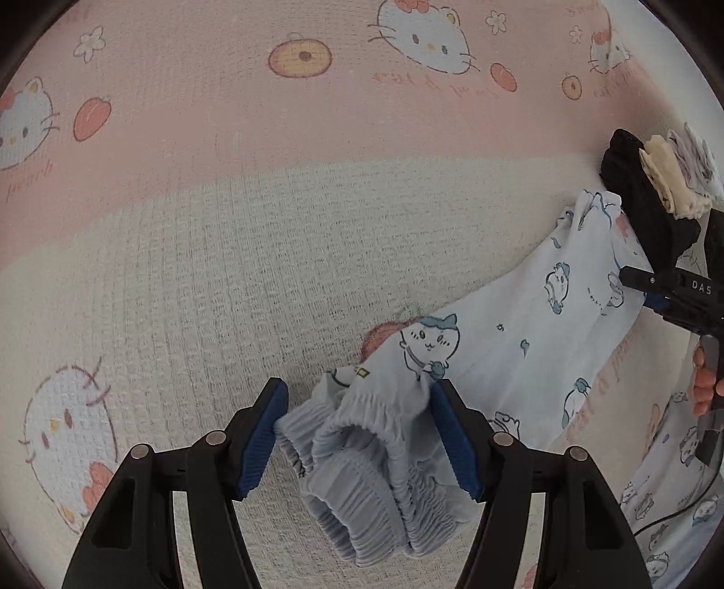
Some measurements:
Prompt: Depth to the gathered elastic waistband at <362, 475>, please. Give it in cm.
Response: 8.2 cm.

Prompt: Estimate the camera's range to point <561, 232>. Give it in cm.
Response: 18.0 cm.

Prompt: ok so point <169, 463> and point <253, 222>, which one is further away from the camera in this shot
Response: Point <253, 222>.

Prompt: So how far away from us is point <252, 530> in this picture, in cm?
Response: 9.6 cm.

